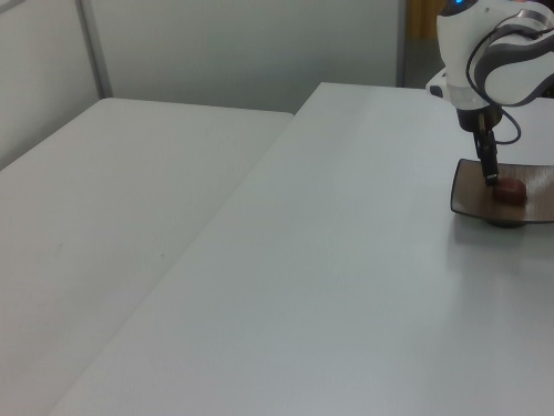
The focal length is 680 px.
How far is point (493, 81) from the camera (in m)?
0.991
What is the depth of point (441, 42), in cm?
108.6
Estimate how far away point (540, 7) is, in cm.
103.4
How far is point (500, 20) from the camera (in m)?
1.036
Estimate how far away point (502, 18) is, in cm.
103.3
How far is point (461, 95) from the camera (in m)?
1.137
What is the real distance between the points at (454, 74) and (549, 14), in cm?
16.3
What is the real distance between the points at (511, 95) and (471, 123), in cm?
18.4
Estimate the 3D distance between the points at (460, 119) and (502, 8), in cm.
21.3
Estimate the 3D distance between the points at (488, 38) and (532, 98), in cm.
13.2
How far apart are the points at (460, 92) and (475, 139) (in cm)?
11.9
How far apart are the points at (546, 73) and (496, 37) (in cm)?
10.5
